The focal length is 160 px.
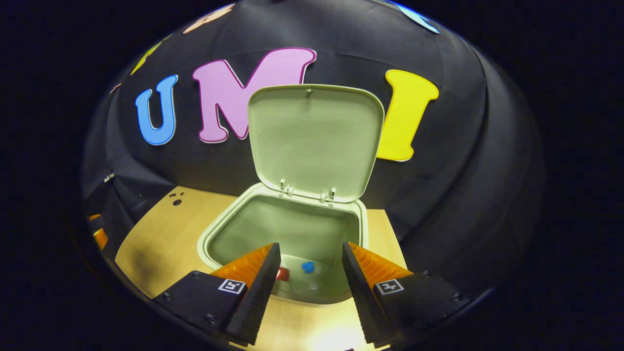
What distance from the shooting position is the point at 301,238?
0.359 metres

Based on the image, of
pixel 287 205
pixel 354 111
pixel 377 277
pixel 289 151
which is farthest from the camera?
pixel 287 205

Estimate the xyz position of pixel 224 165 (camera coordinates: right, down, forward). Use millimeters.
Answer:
(-304, -60, 476)

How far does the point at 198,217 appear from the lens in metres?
0.509

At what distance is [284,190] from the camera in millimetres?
284

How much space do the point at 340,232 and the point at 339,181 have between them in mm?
138

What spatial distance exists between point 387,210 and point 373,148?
1.659ft

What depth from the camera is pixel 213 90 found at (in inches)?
11.27

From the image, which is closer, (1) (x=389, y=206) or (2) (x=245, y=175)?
(2) (x=245, y=175)

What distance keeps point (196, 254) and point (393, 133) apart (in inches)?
29.02

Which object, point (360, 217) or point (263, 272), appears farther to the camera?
point (360, 217)

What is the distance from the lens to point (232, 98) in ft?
1.016

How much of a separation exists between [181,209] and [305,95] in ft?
2.455

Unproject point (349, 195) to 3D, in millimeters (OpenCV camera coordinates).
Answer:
(61, 27, 253)

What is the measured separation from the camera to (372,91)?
0.958ft

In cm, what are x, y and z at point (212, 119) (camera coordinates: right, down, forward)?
(-28.5, -19.8, 34.8)

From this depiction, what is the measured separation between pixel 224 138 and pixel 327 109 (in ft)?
1.159

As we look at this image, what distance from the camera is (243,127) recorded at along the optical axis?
0.371 metres

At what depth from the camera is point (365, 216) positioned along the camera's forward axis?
219 mm

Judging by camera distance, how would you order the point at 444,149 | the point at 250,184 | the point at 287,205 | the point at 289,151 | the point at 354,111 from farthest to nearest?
the point at 250,184
the point at 444,149
the point at 287,205
the point at 289,151
the point at 354,111

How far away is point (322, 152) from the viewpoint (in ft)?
0.724

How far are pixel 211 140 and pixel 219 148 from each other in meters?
0.044

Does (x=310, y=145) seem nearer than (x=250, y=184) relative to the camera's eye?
Yes
